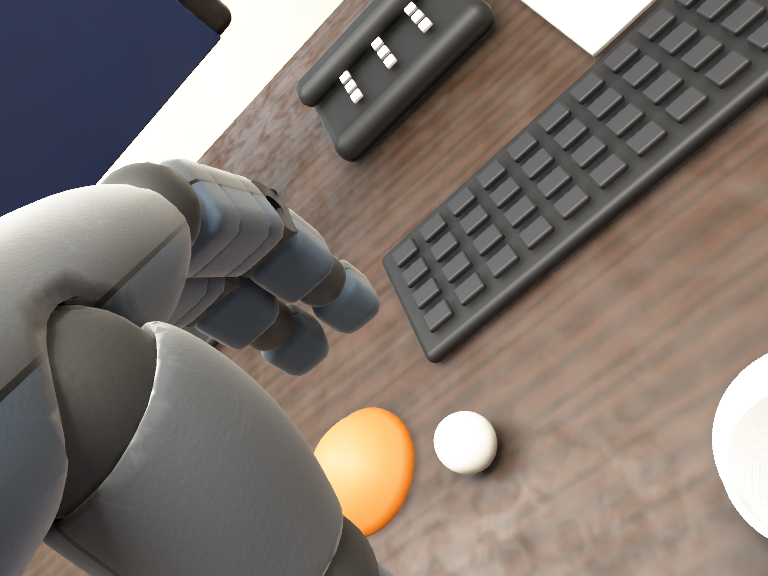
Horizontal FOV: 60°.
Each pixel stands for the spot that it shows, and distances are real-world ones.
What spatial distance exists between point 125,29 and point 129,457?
71.2cm

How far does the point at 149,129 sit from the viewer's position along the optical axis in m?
2.205

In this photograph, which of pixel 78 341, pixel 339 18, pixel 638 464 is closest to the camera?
pixel 78 341

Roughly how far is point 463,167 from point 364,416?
0.970 ft

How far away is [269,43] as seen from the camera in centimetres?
213.7

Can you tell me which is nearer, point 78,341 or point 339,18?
point 78,341

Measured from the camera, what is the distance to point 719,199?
1.713 ft

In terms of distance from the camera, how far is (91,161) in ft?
2.481

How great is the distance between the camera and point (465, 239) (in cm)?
66.1

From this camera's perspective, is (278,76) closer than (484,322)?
No

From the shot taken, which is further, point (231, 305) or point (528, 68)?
point (528, 68)

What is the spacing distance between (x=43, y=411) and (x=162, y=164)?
71mm

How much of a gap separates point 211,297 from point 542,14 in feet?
2.330

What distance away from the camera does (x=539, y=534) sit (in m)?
0.501

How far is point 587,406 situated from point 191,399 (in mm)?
490

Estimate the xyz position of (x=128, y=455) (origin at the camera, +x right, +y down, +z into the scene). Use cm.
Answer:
(-2.6, 1.7, 6.7)

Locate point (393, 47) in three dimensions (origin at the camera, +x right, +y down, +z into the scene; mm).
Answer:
(12, -311, 857)

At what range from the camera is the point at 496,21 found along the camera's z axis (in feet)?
2.669

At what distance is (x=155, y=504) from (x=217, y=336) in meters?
0.099

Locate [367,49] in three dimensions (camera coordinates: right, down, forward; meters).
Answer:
(-0.022, -0.316, 0.880)

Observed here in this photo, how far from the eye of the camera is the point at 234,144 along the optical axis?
1157 mm

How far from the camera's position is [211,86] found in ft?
7.128

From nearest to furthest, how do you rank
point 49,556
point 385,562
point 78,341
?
point 78,341 → point 385,562 → point 49,556
